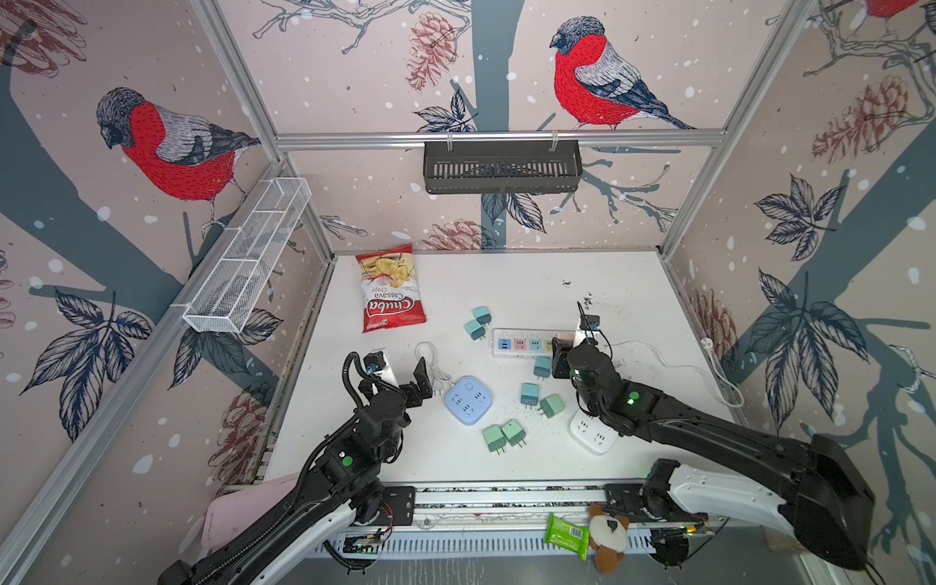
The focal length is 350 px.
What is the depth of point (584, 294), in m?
1.111
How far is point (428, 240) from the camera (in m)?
1.244
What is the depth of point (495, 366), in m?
0.961
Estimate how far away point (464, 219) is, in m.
1.188
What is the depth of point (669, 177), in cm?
105.6
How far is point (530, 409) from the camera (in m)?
0.875
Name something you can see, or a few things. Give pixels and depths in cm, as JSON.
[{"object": "green plug adapter", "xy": [493, 435], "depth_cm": 83.5}, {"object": "red white cassava chips bag", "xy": [391, 298], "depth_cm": 106.1}, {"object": "green plug adapter", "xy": [515, 435], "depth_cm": 82.0}, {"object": "white strip power cable", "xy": [612, 314], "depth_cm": 106.8}]
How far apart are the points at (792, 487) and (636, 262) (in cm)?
85.0
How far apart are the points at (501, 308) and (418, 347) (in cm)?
26.9
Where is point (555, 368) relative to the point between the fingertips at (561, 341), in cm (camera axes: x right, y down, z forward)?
-3.5, 3.9, -9.7
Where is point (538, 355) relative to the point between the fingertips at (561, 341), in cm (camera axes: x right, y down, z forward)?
-3.1, 5.9, 13.1
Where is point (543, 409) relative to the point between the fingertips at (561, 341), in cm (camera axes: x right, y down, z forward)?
-3.3, 17.6, 5.3
